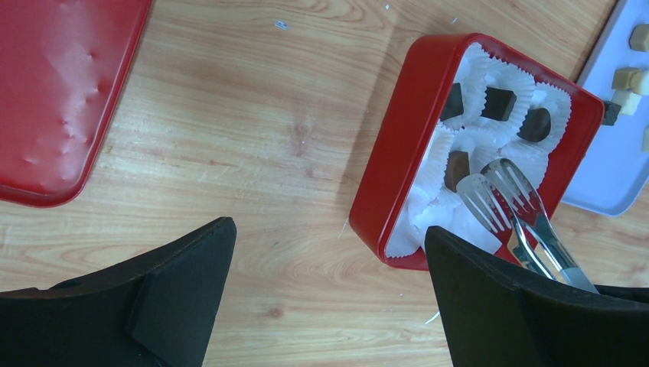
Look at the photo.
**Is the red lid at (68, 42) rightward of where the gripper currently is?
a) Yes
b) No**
b

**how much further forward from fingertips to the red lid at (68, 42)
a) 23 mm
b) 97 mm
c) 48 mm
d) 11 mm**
b

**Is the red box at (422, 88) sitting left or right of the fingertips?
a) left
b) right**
b

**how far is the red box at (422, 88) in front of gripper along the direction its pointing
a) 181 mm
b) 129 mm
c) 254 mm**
b

